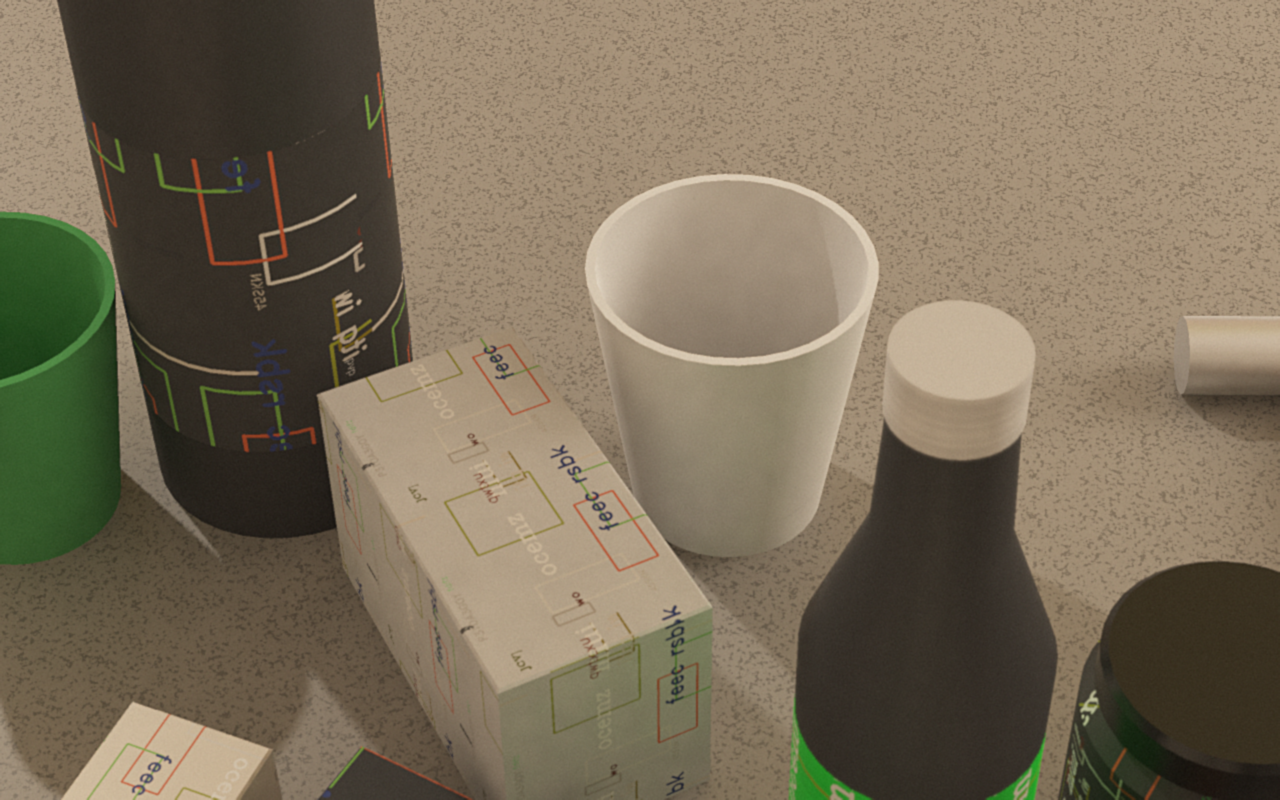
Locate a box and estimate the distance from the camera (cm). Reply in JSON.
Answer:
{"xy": [519, 580], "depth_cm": 63.4}

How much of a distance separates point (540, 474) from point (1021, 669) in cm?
18.9

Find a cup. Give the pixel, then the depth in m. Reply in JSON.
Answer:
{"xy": [730, 297], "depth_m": 0.756}

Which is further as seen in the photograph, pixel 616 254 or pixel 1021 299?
pixel 1021 299

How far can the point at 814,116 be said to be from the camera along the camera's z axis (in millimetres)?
913

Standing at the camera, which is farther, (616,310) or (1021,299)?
(1021,299)

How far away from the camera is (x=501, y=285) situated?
33.15 inches

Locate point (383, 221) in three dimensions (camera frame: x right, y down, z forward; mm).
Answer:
(-77, -54, 701)

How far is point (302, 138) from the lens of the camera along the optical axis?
0.651 m

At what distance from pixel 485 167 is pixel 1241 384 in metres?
0.296

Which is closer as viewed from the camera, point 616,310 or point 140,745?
point 140,745

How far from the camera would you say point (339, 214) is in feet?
2.220

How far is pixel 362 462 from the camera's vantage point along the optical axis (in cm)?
66.8

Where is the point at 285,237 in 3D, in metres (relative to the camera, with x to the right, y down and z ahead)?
(-0.102, -0.047, 0.670)

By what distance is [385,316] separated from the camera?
720 millimetres

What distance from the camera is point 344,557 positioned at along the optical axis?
0.735 metres

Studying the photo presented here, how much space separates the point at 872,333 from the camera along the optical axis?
0.821 m

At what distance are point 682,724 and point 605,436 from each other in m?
0.154

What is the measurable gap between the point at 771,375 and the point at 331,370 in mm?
138
